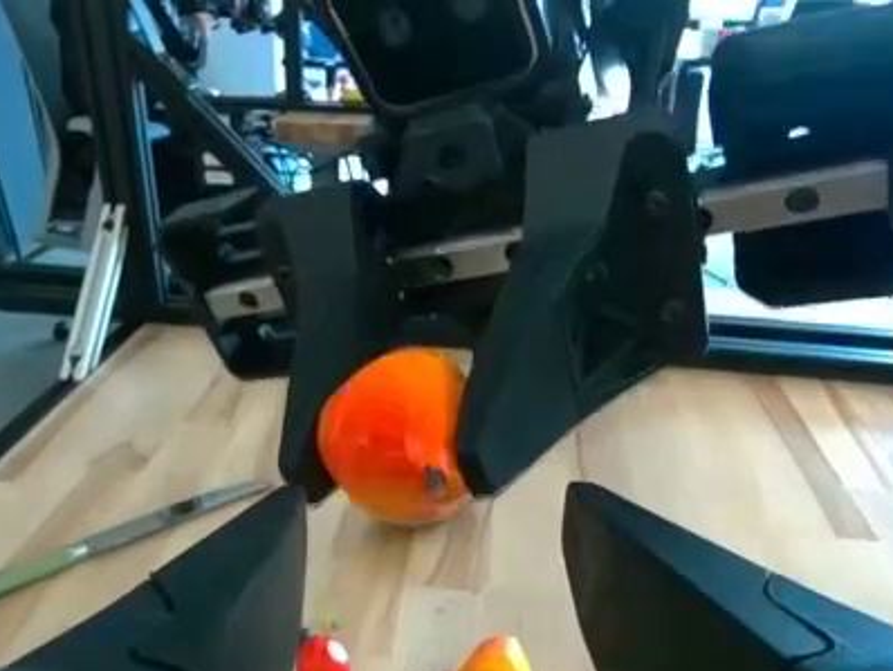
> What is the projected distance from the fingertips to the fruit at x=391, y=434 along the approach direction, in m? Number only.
0.009
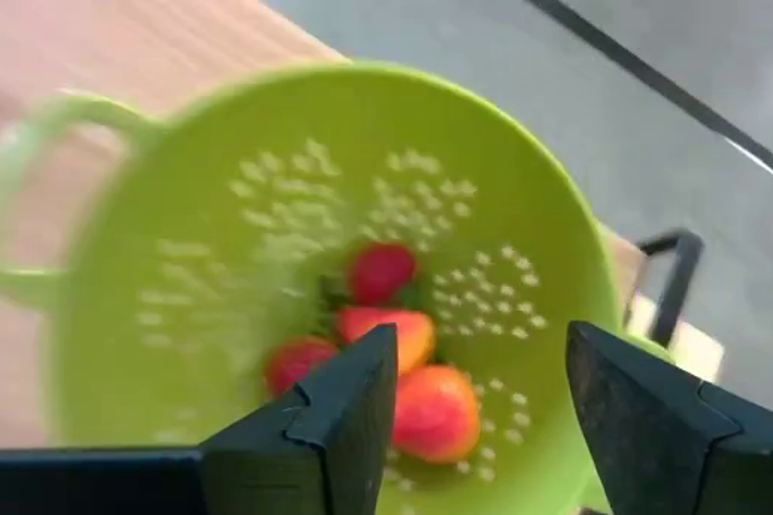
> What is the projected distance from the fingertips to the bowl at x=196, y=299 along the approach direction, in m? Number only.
0.047
